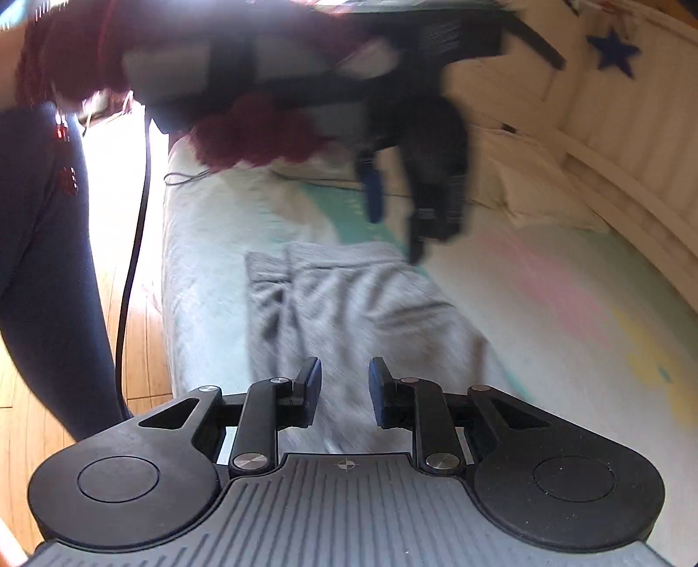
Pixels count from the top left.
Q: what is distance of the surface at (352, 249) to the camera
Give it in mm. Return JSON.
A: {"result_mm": 349}
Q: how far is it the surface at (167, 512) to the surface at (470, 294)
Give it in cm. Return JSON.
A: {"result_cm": 36.4}
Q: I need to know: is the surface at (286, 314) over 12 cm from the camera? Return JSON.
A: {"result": true}
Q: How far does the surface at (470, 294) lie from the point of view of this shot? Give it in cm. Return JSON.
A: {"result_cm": 35.9}
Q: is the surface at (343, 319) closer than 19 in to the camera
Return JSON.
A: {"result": true}
